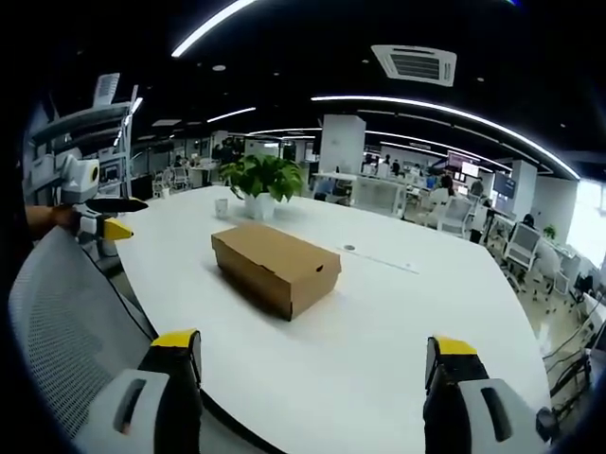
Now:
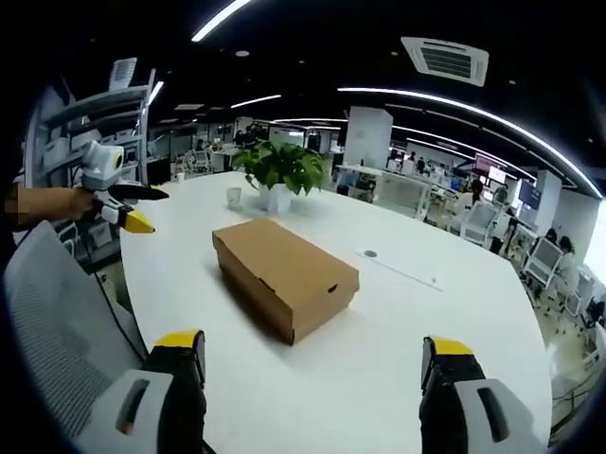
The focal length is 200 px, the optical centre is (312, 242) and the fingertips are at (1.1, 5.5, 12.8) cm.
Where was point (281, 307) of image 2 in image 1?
[280, 286]
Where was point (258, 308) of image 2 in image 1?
[257, 294]
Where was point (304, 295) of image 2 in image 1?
[298, 273]
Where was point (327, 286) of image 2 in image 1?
[315, 266]
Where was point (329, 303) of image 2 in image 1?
[319, 283]
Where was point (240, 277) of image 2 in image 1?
[240, 270]
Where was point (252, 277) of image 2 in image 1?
[253, 265]
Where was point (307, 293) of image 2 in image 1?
[300, 272]
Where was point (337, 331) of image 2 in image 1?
[327, 308]
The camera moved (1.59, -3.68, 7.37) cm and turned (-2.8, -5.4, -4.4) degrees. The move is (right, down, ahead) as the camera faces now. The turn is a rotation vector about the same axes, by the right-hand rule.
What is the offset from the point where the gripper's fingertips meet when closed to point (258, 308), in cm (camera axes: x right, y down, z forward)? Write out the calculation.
Match in image 1: (257, 294)
Lens distortion: too large to triangulate
Estimated depth: about 33.7 cm
Right of the camera: about -9.7 cm
Down from the camera: about 11.9 cm
Offset = (right, down, depth) - fingertips = (-9.7, 11.9, 33.7) - (1.1, 5.5, 12.8) = (-10.8, 6.4, 20.9) cm
Between the fingers? no
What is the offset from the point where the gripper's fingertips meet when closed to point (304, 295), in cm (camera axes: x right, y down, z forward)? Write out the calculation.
Match in image 1: (298, 273)
Lens distortion: small
Without the rotation = (298, 273) rotated by (2.8, 5.4, 4.4) degrees = (315, 263)
Disparity in y = 263 - 295 = -32 px
Pixels from centre = 263 - 242 = 21 px
Depth = (focal length * move down - pixels from centre * move ahead) / disparity = (200 * (-3.68) - 21 * 7.37) / (-32) = (-736 - 154.77) / (-32) = -890.77 / (-32) = 27.8 cm
Right of the camera = (x - centre x) * depth / focal length = (304 - 312) * 27.8 / 200 = -1.1 cm
Down from the camera = (y - centre y) * depth / focal length = (295 - 242) * 27.8 / 200 = 7.4 cm
Offset = (right, down, depth) - fingertips = (-1.1, 7.4, 27.8) - (1.1, 5.5, 12.8) = (-2.2, 1.9, 15.0) cm
Between the fingers? no
